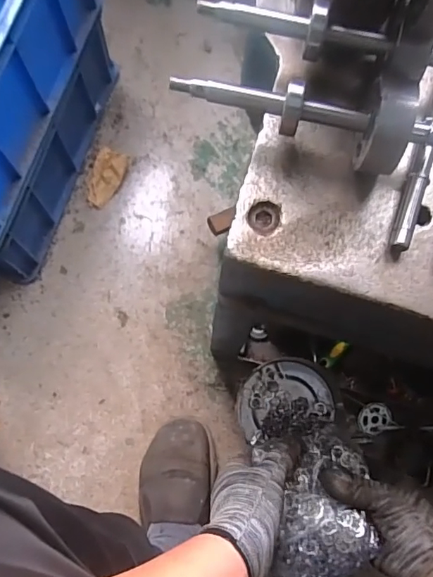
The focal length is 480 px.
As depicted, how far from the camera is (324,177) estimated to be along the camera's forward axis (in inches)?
12.62

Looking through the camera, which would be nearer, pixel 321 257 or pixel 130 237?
pixel 321 257

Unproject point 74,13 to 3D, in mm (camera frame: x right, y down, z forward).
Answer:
(-171, -331, 646)

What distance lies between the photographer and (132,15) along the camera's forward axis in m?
0.870

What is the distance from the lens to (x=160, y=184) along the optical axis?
31.38 inches

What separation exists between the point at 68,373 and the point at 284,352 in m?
0.326

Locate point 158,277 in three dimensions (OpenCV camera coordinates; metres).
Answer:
(-0.090, -0.014, 0.757)

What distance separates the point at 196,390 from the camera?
714 millimetres

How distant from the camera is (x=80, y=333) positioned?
730 mm

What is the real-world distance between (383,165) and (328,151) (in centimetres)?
4.9

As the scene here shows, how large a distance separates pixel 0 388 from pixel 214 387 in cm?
31.3

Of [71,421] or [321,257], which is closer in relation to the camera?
[321,257]

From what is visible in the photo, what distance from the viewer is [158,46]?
2.815 feet

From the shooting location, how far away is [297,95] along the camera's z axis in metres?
0.285

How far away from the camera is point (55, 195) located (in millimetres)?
755

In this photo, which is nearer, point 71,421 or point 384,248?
point 384,248

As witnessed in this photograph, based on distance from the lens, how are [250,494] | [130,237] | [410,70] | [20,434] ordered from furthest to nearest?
[130,237], [20,434], [250,494], [410,70]

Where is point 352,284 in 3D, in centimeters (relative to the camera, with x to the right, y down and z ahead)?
(8.6, -0.2, 30.1)

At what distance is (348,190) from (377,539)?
13.00 inches

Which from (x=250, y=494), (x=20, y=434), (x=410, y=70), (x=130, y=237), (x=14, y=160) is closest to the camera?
(x=410, y=70)

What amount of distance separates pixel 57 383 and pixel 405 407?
0.519m

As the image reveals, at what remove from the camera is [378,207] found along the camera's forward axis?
31.5 cm

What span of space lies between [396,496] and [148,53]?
2.527 ft
